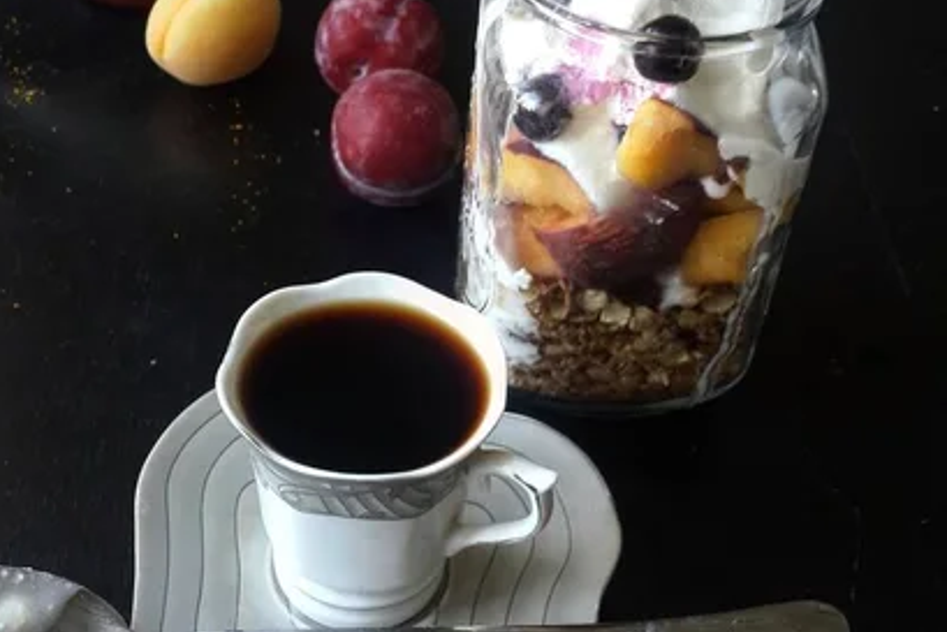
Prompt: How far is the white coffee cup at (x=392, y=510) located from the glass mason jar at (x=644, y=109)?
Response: 10.9cm.

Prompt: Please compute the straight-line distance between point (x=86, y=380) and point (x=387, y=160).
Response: 10.6cm.

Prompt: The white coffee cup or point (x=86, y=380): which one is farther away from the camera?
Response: Point (x=86, y=380).

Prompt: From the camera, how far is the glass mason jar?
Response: 48.1cm.

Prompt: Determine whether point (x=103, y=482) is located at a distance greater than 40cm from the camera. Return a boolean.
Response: True

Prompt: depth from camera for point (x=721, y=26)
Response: 48.4cm.

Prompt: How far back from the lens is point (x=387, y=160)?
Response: 58.8cm.

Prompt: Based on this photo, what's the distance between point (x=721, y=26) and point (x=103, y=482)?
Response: 17.8cm.

